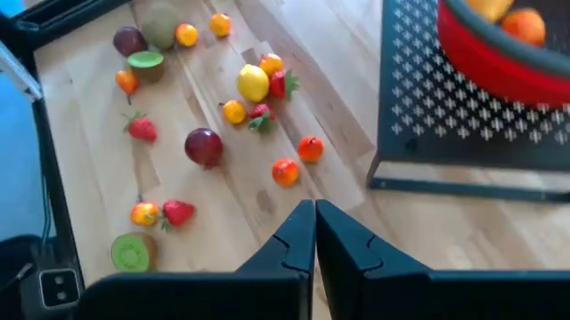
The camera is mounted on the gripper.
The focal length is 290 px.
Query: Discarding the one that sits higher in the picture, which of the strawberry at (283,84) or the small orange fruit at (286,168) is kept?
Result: The small orange fruit.
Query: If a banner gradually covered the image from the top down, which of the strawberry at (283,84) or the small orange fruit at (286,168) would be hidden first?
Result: The strawberry.
